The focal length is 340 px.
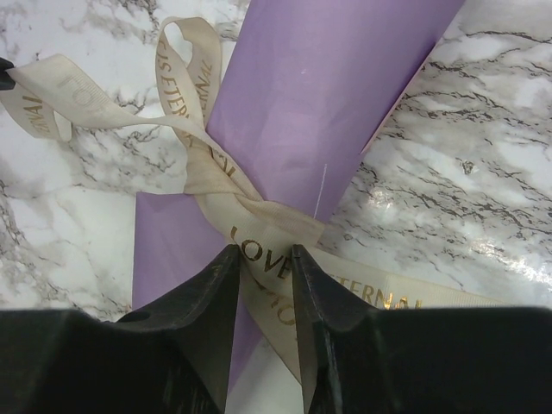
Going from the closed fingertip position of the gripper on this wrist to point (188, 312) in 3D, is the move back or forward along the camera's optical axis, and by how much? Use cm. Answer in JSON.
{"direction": "back", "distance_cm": 7.1}

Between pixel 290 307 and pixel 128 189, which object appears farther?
pixel 128 189

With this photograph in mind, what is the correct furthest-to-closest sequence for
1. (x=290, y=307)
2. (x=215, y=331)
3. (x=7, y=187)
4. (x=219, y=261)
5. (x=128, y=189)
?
(x=7, y=187)
(x=128, y=189)
(x=290, y=307)
(x=219, y=261)
(x=215, y=331)

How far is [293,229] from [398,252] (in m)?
0.067

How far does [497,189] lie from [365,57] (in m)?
0.093

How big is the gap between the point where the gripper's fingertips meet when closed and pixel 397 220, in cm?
7.6

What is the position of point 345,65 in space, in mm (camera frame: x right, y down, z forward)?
(27, -57, 134)

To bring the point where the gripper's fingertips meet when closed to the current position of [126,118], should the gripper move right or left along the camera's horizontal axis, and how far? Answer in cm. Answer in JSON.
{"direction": "left", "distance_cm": 7.3}

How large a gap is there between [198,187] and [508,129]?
15.3 centimetres

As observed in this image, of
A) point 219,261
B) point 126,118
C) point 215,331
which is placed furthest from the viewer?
point 126,118

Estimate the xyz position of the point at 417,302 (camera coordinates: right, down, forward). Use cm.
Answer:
(6.9, 4.6, 16.7)

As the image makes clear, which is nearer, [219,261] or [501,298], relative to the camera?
[219,261]

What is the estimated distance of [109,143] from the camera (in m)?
0.261

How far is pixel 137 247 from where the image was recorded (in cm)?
16.5

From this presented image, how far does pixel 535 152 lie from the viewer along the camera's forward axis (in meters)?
0.160

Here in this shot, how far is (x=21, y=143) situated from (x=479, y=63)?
0.358 m

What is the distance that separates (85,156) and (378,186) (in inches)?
8.95

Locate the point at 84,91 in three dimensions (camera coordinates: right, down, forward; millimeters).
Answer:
(-99, -60, 171)

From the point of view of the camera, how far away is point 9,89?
0.173 metres

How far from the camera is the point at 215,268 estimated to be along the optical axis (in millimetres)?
114

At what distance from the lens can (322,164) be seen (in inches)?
5.55

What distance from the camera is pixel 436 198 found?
173 millimetres

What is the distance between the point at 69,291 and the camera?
25.8 cm

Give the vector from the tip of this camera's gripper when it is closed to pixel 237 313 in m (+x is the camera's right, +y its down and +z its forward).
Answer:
(-0.012, 0.027, 0.003)

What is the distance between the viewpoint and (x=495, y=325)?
3.3cm

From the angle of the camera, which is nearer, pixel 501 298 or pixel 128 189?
pixel 501 298

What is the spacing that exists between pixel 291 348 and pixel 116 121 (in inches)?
5.61
